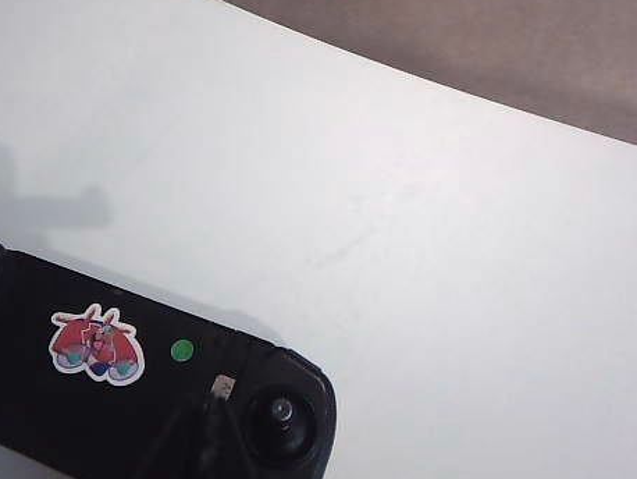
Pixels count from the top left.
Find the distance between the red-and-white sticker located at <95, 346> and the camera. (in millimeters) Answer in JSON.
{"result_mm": 289}
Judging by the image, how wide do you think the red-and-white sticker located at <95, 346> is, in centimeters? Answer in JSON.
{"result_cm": 3.0}
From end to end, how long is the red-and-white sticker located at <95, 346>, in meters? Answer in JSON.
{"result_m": 0.042}
